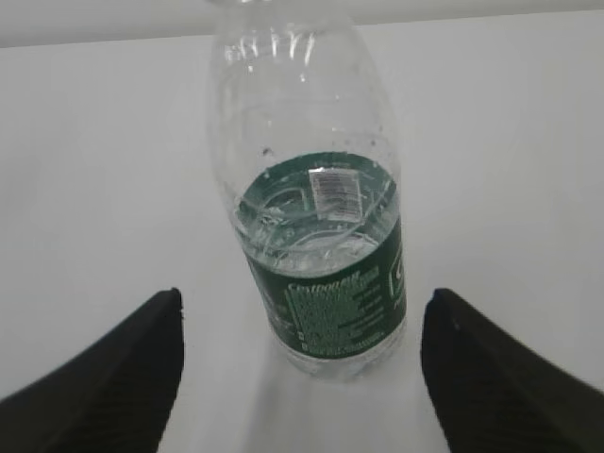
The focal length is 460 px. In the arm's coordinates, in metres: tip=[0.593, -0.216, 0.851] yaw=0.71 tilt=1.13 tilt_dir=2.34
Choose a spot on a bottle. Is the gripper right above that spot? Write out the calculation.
Bottle: pixel (321, 254)
Spot straight below the gripper: (326, 416)
Offset right in the picture ≈ 0.006 m
Offset up in the picture ≈ 0.024 m
Picture right, in the arm's axes = (cos(yaw), sin(yaw)) = (cos(0.71), sin(0.71)) = (0.758, 0.652)
Picture up, in the arm's axes = (-sin(yaw), cos(yaw)) = (-0.652, 0.758)
Move = offset right × picture right + offset up × picture up = 0.006 × (0.758, 0.652) + 0.024 × (-0.652, 0.758) = (-0.011, 0.022) m
Target = tip + move = (0.593, -0.216) + (-0.011, 0.022) = (0.582, -0.194) m
Distance to move = √((-0.011)² + 0.022²) = 0.025 m
Lined up (within 0.02 m)? 0.025 ≥ 0.02, so no
